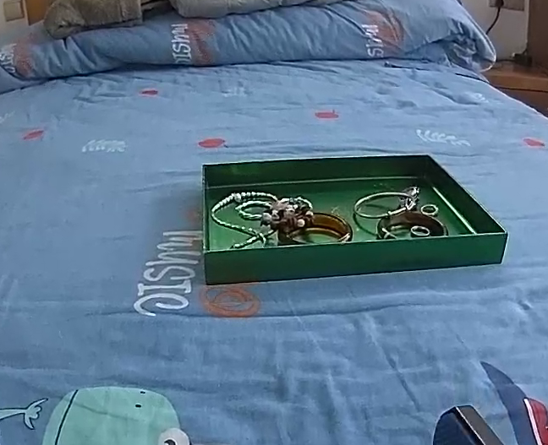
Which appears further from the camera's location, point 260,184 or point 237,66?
point 237,66

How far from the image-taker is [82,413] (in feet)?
1.098

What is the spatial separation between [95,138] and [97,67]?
621 mm

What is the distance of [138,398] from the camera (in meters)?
0.350

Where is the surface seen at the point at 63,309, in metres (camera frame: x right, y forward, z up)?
(-0.188, 0.436, -0.077)

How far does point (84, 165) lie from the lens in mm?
749

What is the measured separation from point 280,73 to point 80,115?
0.523 m

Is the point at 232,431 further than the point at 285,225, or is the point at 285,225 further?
the point at 285,225

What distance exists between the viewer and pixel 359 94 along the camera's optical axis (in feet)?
3.559

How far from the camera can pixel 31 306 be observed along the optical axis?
1.451 feet

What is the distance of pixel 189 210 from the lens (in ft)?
1.976

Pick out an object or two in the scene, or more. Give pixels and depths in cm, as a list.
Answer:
- green tray (352, 261): 47.2 cm

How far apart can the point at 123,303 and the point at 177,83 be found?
2.922 ft

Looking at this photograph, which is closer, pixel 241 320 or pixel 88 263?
pixel 241 320

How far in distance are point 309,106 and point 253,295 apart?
2.102 feet

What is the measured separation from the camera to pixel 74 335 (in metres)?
0.406

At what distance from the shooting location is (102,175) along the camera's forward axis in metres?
0.716

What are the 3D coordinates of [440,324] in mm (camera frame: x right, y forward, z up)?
(139, 411, -82)
